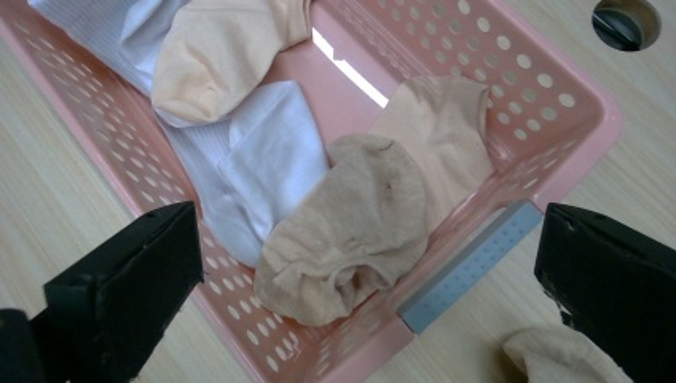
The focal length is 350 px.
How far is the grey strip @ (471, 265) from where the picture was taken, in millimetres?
153 millimetres.
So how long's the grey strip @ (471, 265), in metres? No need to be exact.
0.08 metres.
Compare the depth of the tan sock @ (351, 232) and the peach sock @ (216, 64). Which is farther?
The peach sock.
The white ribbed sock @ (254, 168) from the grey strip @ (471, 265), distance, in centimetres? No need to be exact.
14 centimetres.
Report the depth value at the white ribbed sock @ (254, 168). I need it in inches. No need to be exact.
9 inches.
